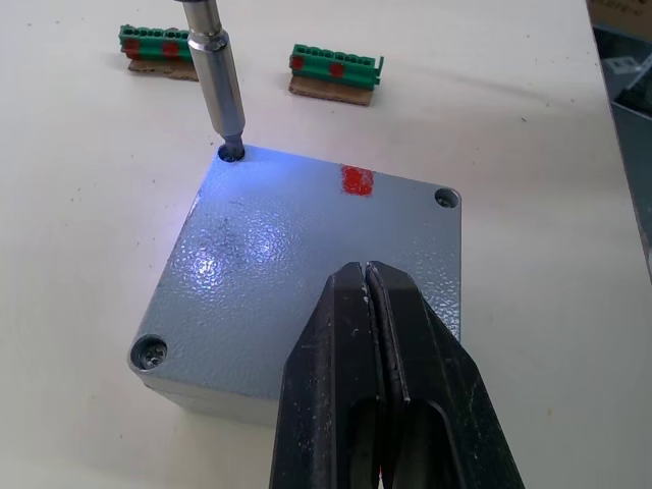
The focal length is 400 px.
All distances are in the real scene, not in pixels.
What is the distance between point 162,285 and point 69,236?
90mm

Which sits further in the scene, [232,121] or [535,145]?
[535,145]

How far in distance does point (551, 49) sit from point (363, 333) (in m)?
0.287

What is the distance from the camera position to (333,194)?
116mm

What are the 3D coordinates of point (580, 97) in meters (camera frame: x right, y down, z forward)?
(0.157, -0.090, 0.245)

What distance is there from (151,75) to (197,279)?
157mm

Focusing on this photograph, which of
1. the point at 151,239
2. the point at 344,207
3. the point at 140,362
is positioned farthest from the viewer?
the point at 151,239

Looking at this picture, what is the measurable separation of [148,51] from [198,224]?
0.468 feet

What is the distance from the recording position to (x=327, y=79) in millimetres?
211

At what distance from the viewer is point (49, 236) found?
6.23 inches

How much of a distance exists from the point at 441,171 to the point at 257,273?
0.434ft

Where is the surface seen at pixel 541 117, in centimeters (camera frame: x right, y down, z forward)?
(12.4, -7.3, 23.1)

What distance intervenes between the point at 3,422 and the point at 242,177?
111mm

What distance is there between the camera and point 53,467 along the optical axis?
12.2 centimetres

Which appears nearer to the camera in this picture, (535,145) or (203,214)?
(203,214)

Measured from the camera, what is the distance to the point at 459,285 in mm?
106

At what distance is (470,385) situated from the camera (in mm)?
61

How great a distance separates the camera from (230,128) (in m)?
0.109

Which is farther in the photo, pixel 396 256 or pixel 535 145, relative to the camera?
pixel 535 145

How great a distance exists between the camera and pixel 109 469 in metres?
0.123

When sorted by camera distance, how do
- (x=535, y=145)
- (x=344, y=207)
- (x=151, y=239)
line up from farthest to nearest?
(x=535, y=145) → (x=151, y=239) → (x=344, y=207)

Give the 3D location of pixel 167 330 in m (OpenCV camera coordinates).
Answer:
(-0.037, 0.020, 0.091)

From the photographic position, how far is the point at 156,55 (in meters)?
0.201
